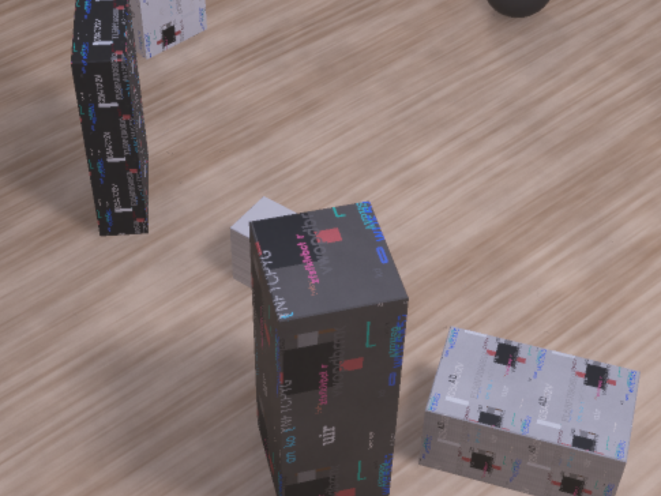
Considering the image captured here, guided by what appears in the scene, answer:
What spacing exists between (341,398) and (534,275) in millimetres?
277

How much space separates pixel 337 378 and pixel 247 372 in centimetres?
18.5

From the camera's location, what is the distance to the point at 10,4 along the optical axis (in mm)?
1145

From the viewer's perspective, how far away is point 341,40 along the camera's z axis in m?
1.11

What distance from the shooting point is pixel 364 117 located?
3.411 ft

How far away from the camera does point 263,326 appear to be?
695mm

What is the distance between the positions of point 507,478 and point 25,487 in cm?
31.1

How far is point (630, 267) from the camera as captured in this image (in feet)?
3.04

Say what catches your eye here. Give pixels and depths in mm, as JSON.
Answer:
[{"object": "box", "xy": [529, 420], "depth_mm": 754}]

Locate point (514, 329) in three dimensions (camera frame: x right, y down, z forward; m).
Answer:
(0.132, 0.058, 0.884)

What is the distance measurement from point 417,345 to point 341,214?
0.22m

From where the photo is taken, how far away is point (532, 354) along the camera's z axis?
2.588 ft

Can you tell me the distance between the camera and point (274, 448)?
748 millimetres

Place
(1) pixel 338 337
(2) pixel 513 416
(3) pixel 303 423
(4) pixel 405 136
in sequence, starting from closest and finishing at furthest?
(1) pixel 338 337 → (3) pixel 303 423 → (2) pixel 513 416 → (4) pixel 405 136

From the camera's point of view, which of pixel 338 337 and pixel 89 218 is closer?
pixel 338 337

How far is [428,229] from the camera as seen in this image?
3.117ft

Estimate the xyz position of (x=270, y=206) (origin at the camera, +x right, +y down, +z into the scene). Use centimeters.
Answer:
(-4.4, -3.0, 88.5)

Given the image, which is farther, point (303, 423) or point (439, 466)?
point (439, 466)
